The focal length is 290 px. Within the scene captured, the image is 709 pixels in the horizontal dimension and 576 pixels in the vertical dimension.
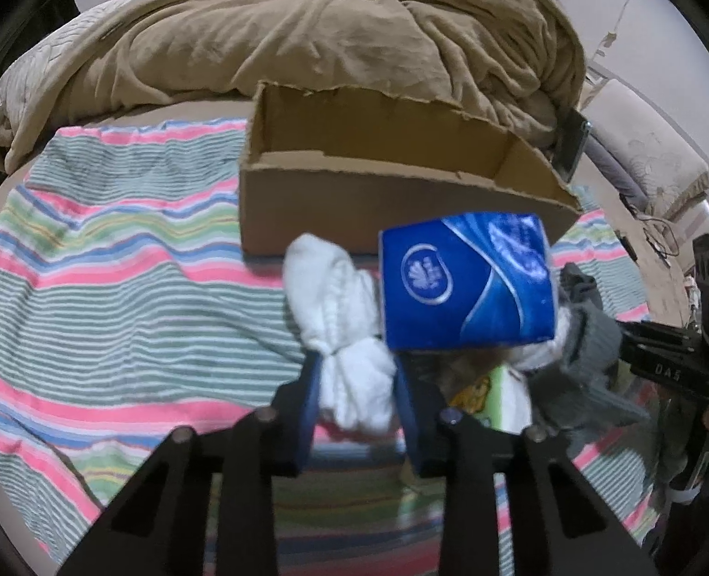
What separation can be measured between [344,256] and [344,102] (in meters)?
0.147

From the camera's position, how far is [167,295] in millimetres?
123

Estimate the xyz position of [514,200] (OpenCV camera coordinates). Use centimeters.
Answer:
(9.6, -5.3, 14.6)

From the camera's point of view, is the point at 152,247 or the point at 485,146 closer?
the point at 152,247

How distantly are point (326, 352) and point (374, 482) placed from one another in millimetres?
68

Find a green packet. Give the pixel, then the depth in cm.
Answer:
[497,395], 9.4 cm

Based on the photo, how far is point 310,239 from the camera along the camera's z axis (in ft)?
0.420

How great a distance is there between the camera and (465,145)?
9.47 inches

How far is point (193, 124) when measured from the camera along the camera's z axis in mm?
212

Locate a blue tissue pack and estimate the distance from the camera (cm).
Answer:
[465, 279], 10.6 cm

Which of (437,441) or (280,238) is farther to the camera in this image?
(280,238)

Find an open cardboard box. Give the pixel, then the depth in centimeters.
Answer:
(382, 178), 12.1 centimeters

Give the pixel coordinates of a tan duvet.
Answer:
(312, 48)

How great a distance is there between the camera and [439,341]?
0.108m

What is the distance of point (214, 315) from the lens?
126 millimetres

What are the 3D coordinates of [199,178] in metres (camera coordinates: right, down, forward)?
(-0.135, -0.096, 0.207)

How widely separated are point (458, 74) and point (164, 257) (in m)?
0.471

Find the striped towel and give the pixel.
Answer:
[104, 279]

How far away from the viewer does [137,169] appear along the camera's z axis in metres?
0.193

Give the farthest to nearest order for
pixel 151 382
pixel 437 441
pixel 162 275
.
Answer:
pixel 162 275
pixel 151 382
pixel 437 441

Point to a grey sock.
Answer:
(585,344)

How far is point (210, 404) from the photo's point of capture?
101mm

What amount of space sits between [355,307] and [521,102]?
578mm
